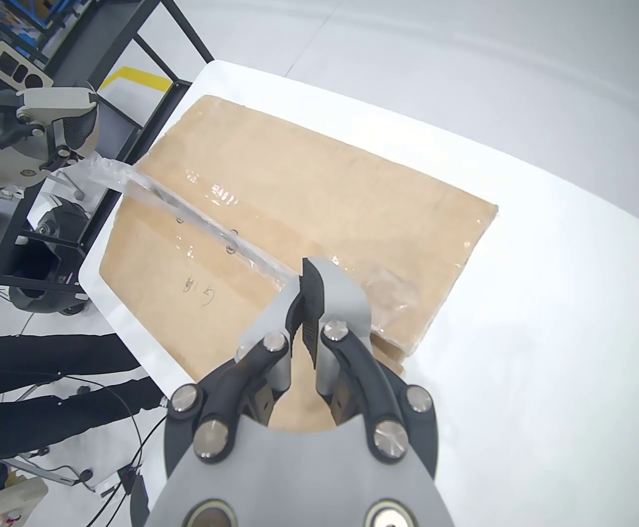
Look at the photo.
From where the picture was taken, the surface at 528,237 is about 28.2 cm away.
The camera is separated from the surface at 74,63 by 53.6 cm.
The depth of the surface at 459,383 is 27.7 cm.
